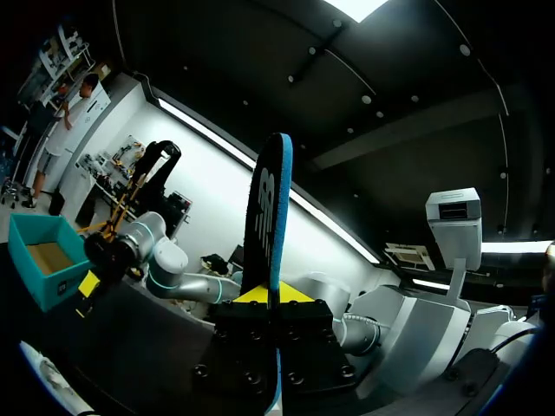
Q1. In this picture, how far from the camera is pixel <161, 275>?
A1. About 0.372 meters from the camera.

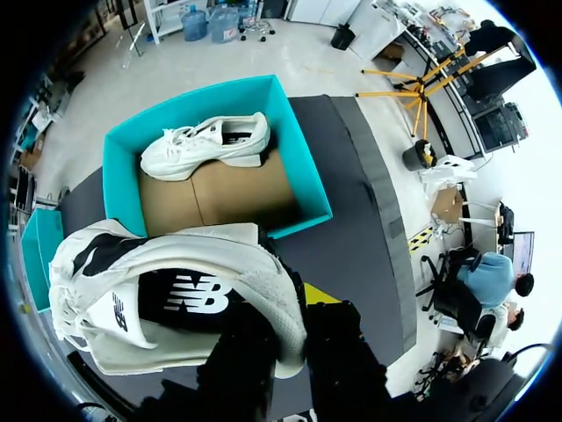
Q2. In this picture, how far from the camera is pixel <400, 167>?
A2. About 1.472 meters from the camera.

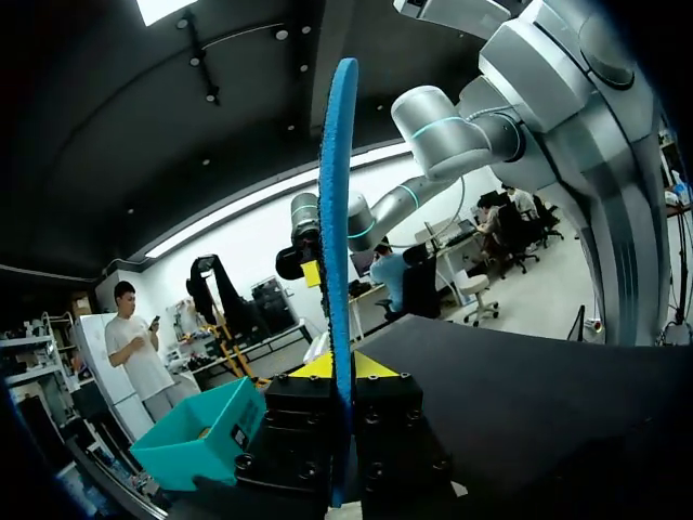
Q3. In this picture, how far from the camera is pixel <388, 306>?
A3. About 2.180 meters from the camera.

